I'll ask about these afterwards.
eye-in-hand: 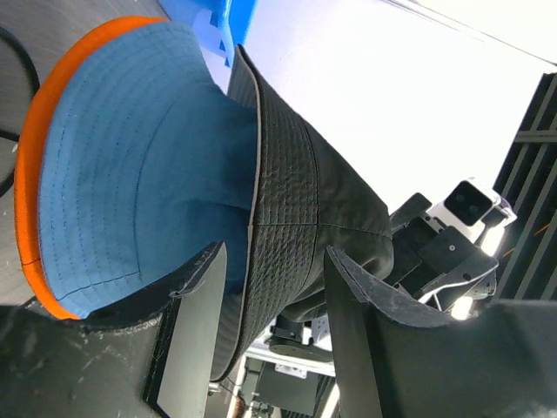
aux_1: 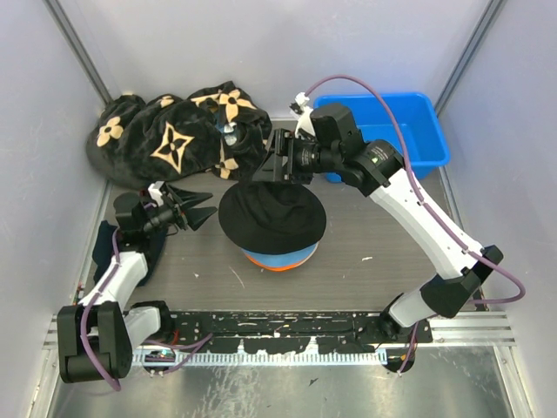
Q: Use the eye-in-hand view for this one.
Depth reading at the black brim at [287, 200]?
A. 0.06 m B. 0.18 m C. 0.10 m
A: B. 0.18 m
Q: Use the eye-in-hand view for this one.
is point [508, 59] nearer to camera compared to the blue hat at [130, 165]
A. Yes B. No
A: B. No
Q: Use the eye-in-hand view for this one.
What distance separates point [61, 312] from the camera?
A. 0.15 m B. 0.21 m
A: B. 0.21 m
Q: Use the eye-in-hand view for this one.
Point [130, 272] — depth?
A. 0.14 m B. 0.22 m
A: B. 0.22 m
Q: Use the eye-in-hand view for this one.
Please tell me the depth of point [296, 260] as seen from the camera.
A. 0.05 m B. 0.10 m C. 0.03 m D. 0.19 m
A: D. 0.19 m
